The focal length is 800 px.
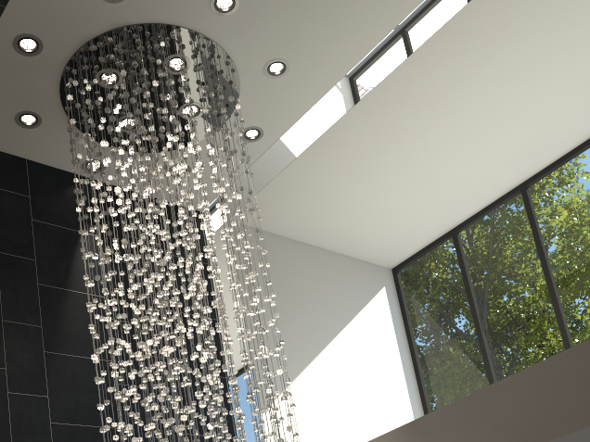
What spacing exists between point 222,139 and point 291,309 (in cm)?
210

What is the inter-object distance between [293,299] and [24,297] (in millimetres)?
2803

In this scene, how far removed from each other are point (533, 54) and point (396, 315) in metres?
3.21

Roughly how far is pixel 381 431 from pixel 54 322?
11.4ft

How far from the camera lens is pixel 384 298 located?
29.4ft

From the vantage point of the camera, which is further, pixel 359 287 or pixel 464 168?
pixel 359 287

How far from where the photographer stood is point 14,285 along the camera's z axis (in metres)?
6.00

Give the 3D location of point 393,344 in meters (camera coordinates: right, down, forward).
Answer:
(1.07, 1.30, 8.67)

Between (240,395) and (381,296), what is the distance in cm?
263

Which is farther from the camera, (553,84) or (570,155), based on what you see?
(570,155)

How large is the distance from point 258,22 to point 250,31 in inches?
3.4

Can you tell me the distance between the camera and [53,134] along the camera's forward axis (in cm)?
656

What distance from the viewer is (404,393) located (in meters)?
8.37

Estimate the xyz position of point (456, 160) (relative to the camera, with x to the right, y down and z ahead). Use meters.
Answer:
(1.48, -0.52, 7.78)

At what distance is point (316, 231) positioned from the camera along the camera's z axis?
330 inches

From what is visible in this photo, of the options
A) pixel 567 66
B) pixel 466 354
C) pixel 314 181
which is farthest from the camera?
pixel 466 354

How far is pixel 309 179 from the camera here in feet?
25.0

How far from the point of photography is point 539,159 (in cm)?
801

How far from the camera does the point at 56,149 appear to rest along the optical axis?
6.70 meters

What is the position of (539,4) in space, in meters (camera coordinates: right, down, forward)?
(1.73, -1.47, 6.36)

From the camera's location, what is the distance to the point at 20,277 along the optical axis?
6073 millimetres

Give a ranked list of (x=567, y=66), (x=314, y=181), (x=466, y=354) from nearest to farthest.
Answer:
(x=567, y=66) < (x=314, y=181) < (x=466, y=354)

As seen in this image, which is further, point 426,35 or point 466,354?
point 466,354
